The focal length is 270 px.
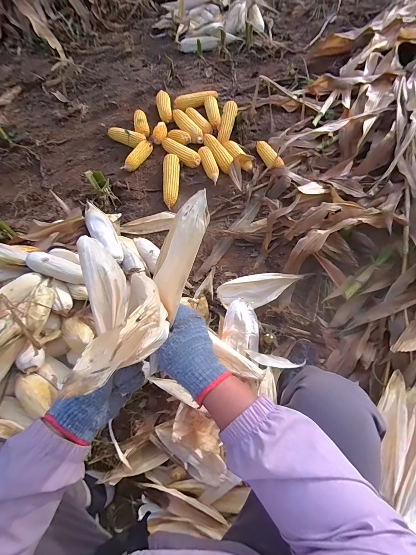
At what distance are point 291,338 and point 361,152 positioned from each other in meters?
0.855

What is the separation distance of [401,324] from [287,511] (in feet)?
2.320

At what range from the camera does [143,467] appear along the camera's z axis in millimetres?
686

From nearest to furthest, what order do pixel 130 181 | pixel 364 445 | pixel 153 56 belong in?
pixel 364 445 → pixel 130 181 → pixel 153 56

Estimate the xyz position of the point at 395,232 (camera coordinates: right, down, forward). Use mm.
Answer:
(602, -143, 870)

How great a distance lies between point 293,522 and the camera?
0.262 metres

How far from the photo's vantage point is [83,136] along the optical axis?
1.331 m

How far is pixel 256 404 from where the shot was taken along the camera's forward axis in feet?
1.012

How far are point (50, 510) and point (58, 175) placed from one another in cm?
130.6

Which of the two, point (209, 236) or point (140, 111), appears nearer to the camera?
point (209, 236)

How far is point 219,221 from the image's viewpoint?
1.055 m

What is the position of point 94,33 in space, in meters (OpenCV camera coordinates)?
(-0.875, -1.874, 2.084)

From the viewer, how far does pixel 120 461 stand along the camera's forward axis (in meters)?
0.687

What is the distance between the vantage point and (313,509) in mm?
254

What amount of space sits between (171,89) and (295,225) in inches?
43.30

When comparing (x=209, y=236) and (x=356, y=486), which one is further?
(x=209, y=236)

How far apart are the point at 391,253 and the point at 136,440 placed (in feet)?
3.096

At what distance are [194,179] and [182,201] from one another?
4.11 inches

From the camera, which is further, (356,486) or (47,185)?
(47,185)

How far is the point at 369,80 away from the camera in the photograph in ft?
4.091

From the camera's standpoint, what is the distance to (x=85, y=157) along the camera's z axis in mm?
1346

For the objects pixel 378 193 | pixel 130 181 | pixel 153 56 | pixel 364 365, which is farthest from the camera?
pixel 153 56

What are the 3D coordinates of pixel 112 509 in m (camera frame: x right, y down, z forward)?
(-0.245, 0.595, 0.696)
